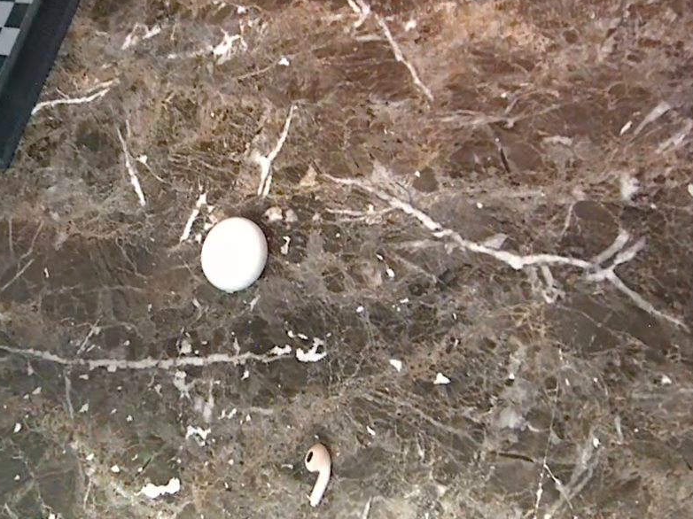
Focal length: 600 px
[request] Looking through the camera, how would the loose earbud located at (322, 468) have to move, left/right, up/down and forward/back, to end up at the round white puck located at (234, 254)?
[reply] 2.3 in to the left, 4.7 in up, 2.3 in forward
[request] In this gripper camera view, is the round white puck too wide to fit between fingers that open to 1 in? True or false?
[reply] true
